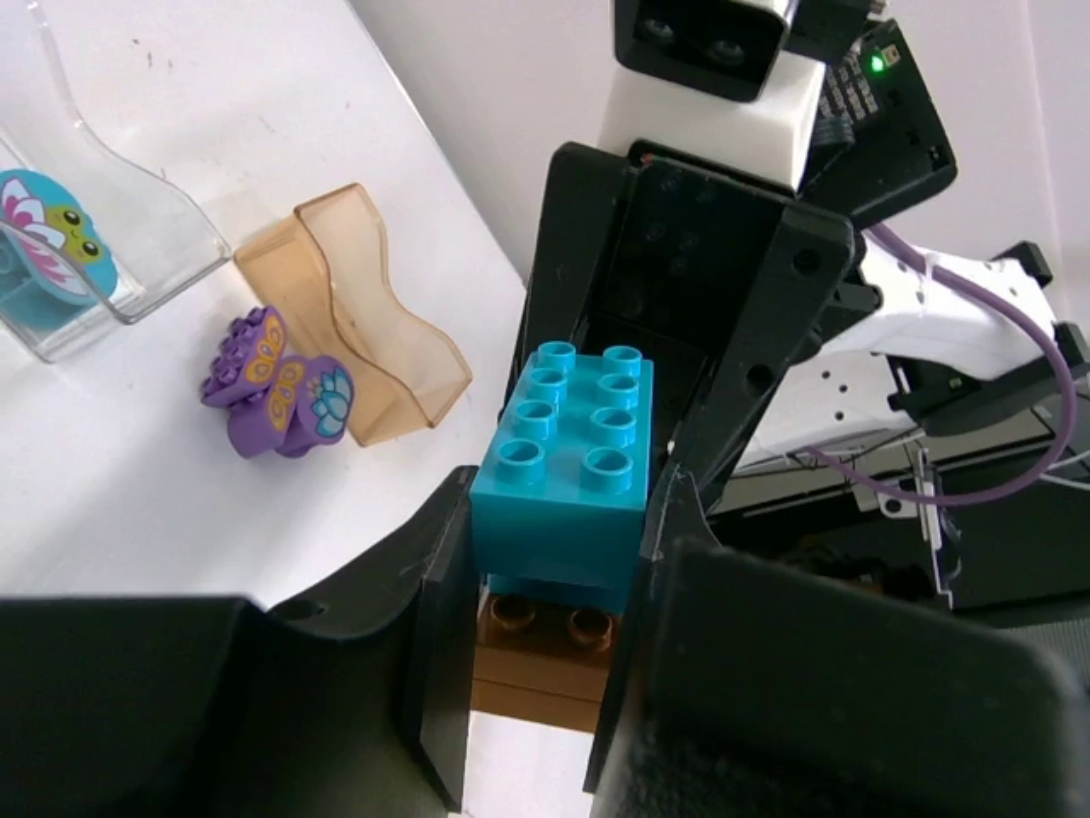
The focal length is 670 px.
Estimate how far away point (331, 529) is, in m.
0.424
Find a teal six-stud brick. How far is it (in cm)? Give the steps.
Pixel: (557, 495)
Endpoints: (490, 449), (646, 483)
Apparent size = sqrt((646 - 490)^2 + (483 - 449)^2) = 160 px
Actual size ≈ 2.9 cm
Depth = focal length * actual size / apparent size = 670 * 2.9 / 160 = 12.1 cm
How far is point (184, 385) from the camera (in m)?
0.364
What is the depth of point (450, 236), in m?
0.680
